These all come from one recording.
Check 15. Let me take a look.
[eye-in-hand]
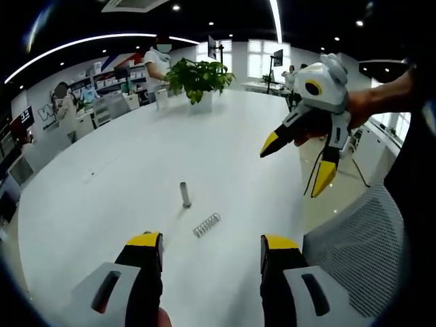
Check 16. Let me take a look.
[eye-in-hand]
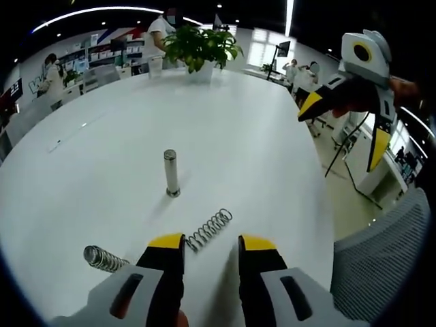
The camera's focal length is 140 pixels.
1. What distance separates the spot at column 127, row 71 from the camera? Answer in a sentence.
Along the camera's viewing axis, the spot at column 127, row 71 is 2.0 m out.
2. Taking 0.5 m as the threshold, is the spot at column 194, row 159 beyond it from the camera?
Nope.
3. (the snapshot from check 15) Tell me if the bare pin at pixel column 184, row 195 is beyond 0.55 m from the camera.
Nope.
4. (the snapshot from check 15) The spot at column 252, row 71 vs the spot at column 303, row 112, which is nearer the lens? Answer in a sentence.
Comparing the spot at column 252, row 71 with the spot at column 303, row 112, the nearer to the camera is the spot at column 303, row 112.
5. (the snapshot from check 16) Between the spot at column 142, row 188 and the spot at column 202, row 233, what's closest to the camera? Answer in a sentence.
Comparing the spot at column 142, row 188 with the spot at column 202, row 233, the nearer to the camera is the spot at column 202, row 233.
